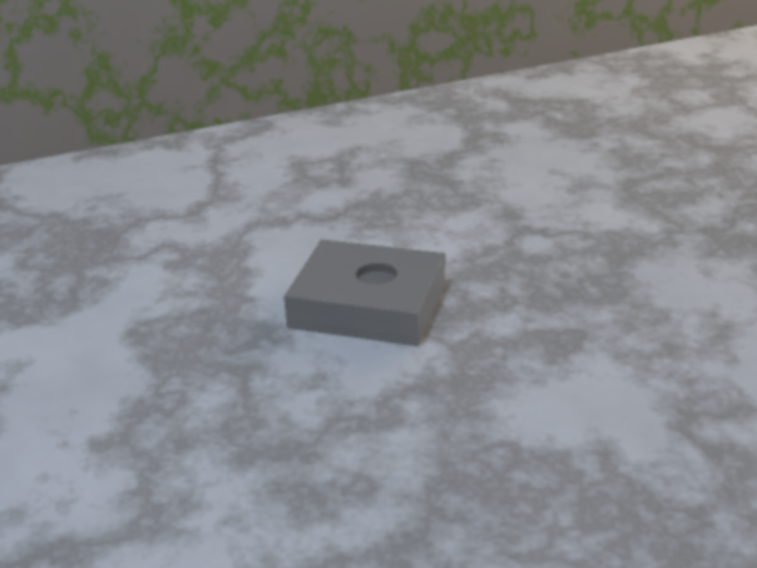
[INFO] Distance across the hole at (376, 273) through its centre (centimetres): 2
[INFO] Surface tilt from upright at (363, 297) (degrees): 88
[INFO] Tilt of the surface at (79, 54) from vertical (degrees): 0
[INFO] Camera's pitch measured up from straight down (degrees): 58
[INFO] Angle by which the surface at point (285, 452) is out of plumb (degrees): 90
